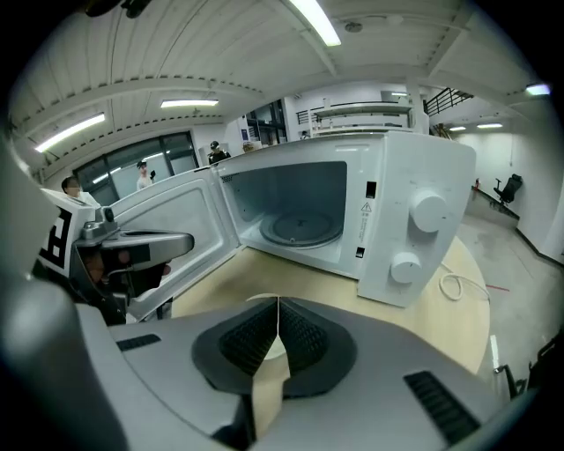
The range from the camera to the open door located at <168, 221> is 9.7 in.
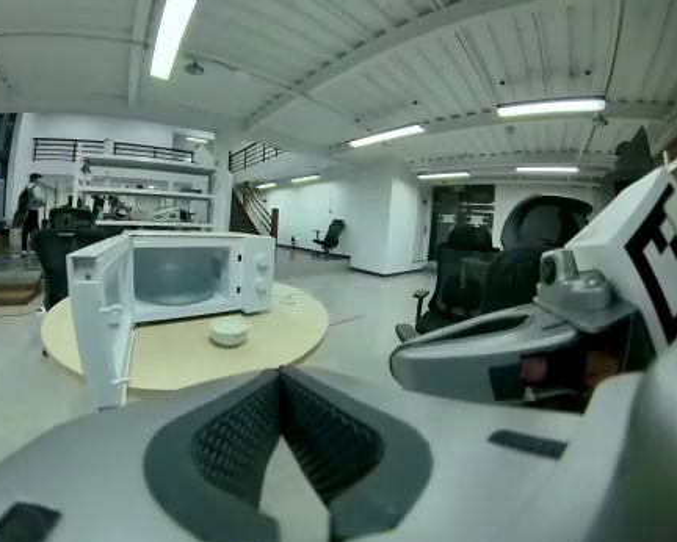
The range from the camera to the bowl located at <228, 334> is 19.9 in.
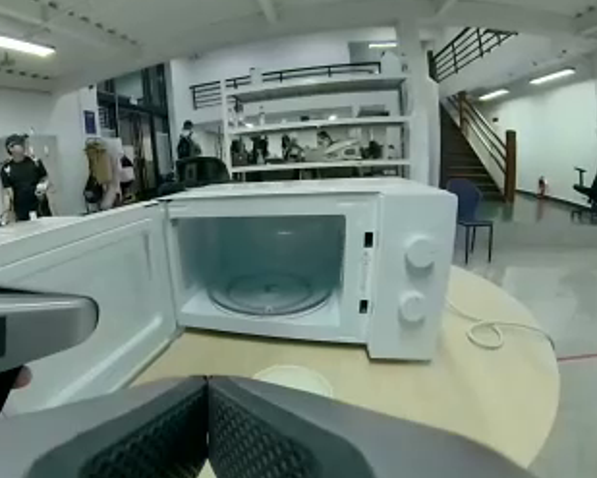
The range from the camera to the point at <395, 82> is 121.0 in.
